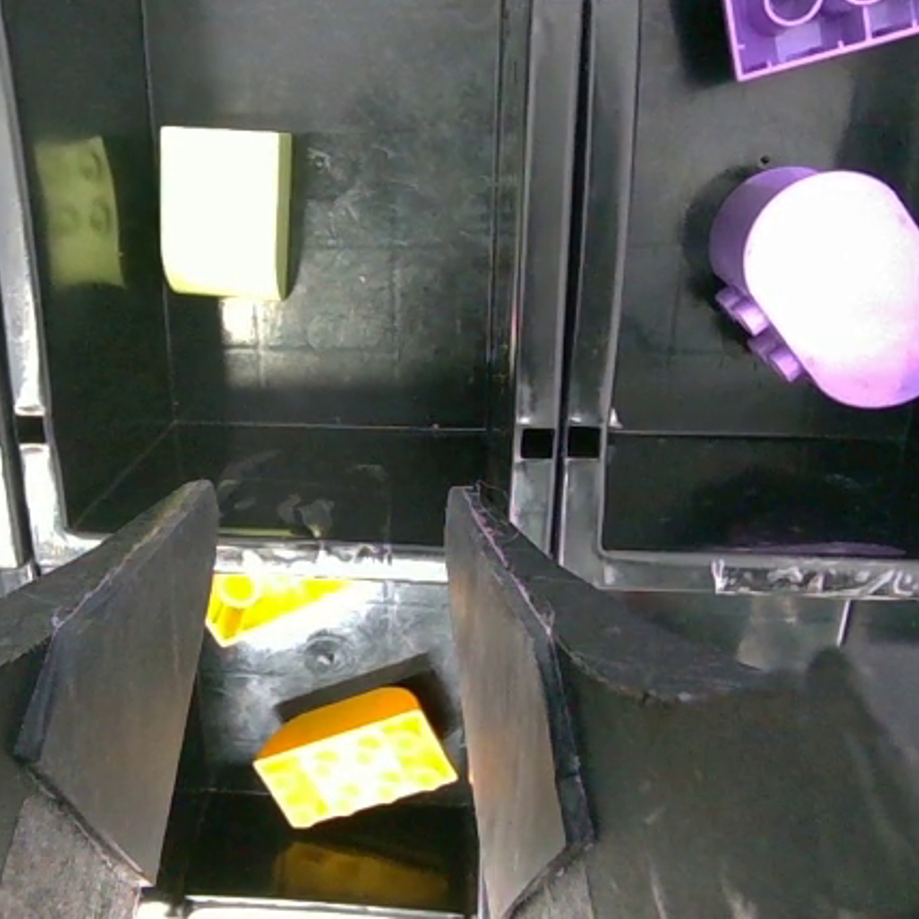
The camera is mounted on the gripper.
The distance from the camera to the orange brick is 284 millimeters.
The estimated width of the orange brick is 37 millimeters.
